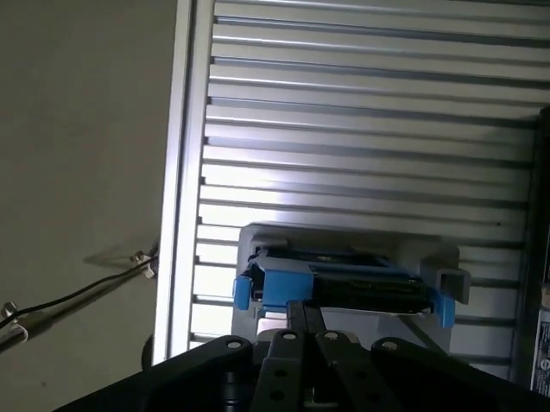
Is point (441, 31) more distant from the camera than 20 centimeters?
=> yes
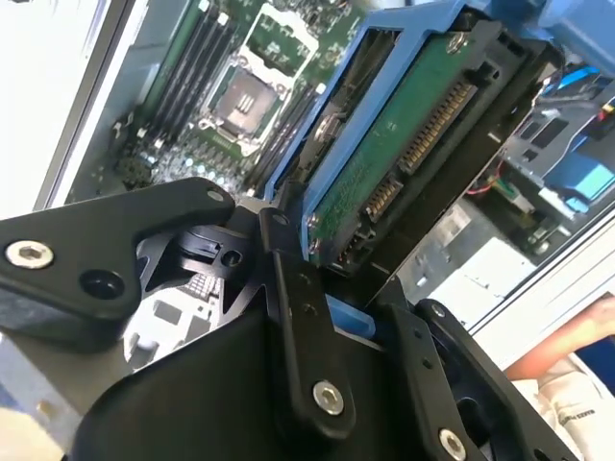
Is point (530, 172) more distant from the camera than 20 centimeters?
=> yes
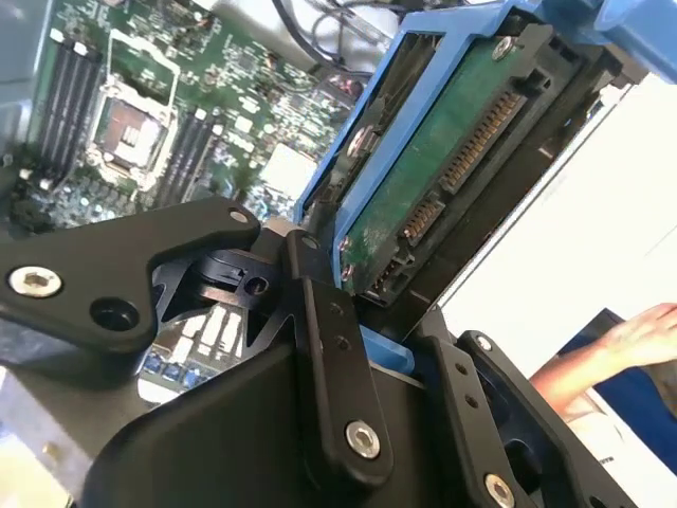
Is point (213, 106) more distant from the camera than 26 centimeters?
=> yes
